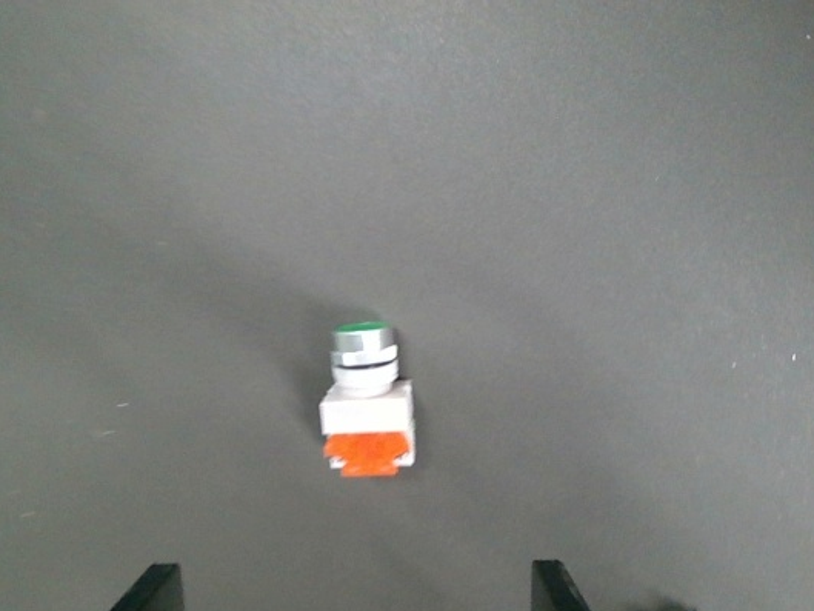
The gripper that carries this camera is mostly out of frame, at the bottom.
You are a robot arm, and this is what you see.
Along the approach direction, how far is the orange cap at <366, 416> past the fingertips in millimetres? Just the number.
92
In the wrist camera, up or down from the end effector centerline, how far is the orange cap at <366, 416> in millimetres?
up: 37
